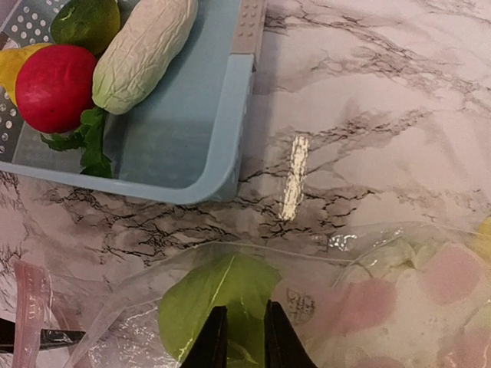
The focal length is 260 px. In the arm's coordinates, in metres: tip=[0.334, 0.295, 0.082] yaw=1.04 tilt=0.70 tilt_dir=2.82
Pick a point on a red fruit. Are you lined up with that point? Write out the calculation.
Red fruit: at (54, 84)
Going straight down, the gripper lands at: (247, 311)
Error right in the picture: about -0.141 m
Error up in the picture: about 0.132 m
Picture right, in the arm's axes = (cos(yaw), sin(yaw)) = (cos(1.04), sin(1.04)) = (0.506, 0.862)
Picture up, in the arm's axes = (-sin(yaw), cos(yaw)) = (-0.862, 0.506)
Move = error right * picture right + error up * picture up = -0.141 * (0.506, 0.862) + 0.132 * (-0.862, 0.506) = (-0.185, -0.055) m
Goal = tip + move = (0.334, 0.295) + (-0.185, -0.055) = (0.149, 0.240) m
Length of the move = sqrt((-0.185)^2 + (-0.055)^2) = 0.193 m
Lined up (within 0.02 m)? 0.193 >= 0.02, so no
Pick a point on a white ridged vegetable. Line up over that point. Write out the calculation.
White ridged vegetable: at (133, 64)
Going straight down, the gripper lands at: (247, 311)
Error right in the picture: about -0.080 m
Error up in the picture: about 0.143 m
Picture right, in the arm's axes = (cos(yaw), sin(yaw)) = (cos(1.04), sin(1.04)) = (0.506, 0.862)
Picture up, in the arm's axes = (-sin(yaw), cos(yaw)) = (-0.862, 0.506)
Move = error right * picture right + error up * picture up = -0.080 * (0.506, 0.862) + 0.143 * (-0.862, 0.506) = (-0.164, 0.003) m
Goal = tip + move = (0.334, 0.295) + (-0.164, 0.003) = (0.170, 0.298) m
Length of the move = sqrt((-0.164)^2 + 0.003^2) = 0.164 m
Lined up already (within 0.02 m)? 0.164 >= 0.02, so no
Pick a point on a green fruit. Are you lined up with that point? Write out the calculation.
Green fruit: at (87, 24)
Going straight down, the gripper lands at: (247, 311)
Error right in the picture: about -0.149 m
Error up in the picture: about 0.212 m
Picture right, in the arm's axes = (cos(yaw), sin(yaw)) = (cos(1.04), sin(1.04)) = (0.506, 0.862)
Picture up, in the arm's axes = (-sin(yaw), cos(yaw)) = (-0.862, 0.506)
Move = error right * picture right + error up * picture up = -0.149 * (0.506, 0.862) + 0.212 * (-0.862, 0.506) = (-0.258, -0.021) m
Goal = tip + move = (0.334, 0.295) + (-0.258, -0.021) = (0.076, 0.274) m
Length of the move = sqrt((-0.258)^2 + (-0.021)^2) = 0.259 m
Lined up (within 0.02 m)? 0.259 >= 0.02, so no
